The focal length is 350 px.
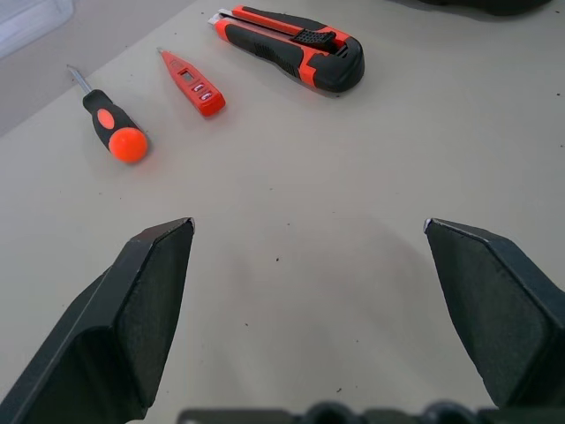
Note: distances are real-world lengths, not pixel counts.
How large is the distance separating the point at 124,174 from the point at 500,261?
20.1 cm

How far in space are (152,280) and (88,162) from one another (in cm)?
19.1

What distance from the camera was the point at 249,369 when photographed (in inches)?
4.90

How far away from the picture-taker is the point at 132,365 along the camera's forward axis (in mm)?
63

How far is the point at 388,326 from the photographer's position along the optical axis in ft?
0.391

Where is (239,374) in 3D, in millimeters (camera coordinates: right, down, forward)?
(-15, 58, 124)

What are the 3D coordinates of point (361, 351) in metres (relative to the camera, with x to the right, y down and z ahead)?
(0.027, 0.047, 0.119)

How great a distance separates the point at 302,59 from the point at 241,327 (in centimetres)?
15.5

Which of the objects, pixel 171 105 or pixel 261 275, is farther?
pixel 171 105

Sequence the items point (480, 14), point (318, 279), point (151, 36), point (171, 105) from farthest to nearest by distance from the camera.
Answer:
point (151, 36) > point (171, 105) > point (480, 14) > point (318, 279)

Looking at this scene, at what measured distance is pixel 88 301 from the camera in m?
0.062

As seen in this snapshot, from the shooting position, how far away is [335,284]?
0.446 feet

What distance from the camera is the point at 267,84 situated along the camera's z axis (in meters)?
0.220

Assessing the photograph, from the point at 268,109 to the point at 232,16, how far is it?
11.2 cm

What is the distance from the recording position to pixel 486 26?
192 millimetres

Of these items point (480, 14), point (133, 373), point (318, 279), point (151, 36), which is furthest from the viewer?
point (151, 36)

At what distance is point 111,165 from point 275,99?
11.1 cm

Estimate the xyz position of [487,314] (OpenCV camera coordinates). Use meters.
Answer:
(0.044, 0.022, 0.074)

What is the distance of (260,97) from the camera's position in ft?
0.705

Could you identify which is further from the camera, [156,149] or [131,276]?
[156,149]

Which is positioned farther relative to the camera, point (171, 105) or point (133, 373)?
point (171, 105)

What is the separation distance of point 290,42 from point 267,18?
1.45 inches

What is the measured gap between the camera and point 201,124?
216 mm
